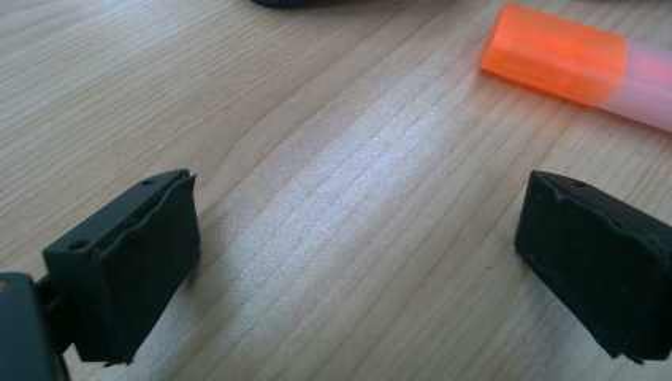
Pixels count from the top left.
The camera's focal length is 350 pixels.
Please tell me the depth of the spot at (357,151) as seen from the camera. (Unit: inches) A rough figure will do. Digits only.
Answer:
4
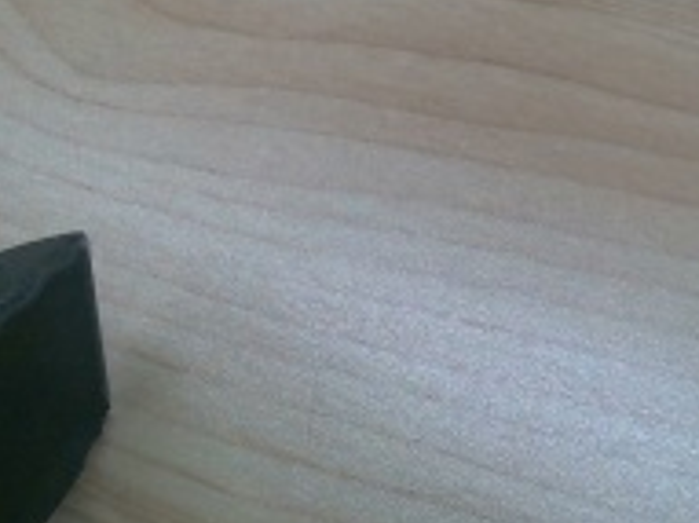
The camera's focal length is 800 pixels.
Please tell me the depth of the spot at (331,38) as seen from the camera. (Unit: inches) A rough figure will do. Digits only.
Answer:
5
